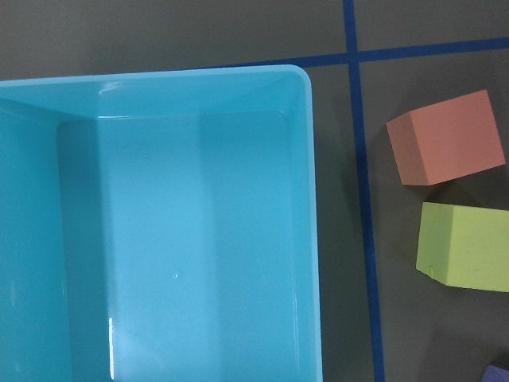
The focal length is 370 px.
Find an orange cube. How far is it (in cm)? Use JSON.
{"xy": [444, 141], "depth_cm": 28.8}
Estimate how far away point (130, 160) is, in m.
0.35
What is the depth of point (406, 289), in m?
0.35
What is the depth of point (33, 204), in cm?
31.8
